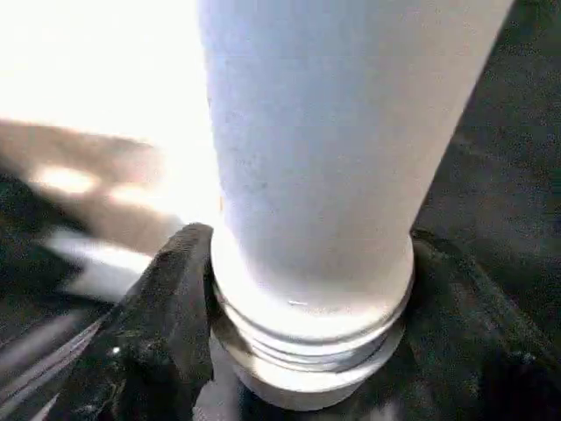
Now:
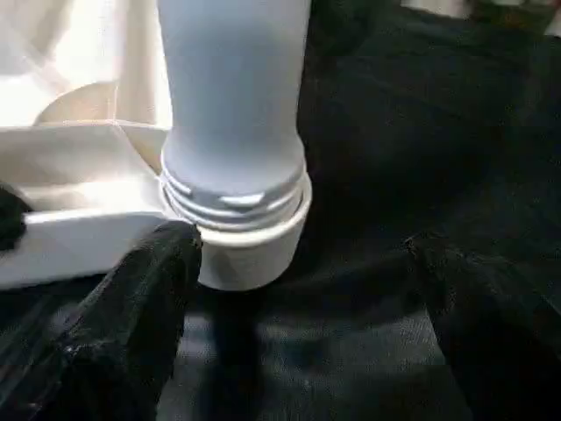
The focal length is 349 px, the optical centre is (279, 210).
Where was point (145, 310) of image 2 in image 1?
on the gripper
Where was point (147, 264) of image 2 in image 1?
on the gripper
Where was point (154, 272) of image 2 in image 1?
on the gripper
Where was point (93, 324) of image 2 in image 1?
on the gripper
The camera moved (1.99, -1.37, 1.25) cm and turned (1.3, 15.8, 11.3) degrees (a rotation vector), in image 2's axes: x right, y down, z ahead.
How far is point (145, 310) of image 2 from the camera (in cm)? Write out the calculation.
In image 1: it moves with the camera, so can't triangulate
Estimated depth ≈ 6.7 cm
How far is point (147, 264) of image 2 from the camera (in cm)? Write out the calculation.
In image 1: it moves with the camera, so can't triangulate
Estimated depth ≈ 7.6 cm
